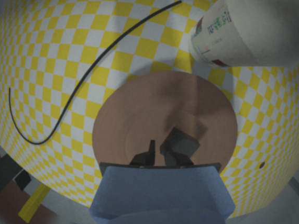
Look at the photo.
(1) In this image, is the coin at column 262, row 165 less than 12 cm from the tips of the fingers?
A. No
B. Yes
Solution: A
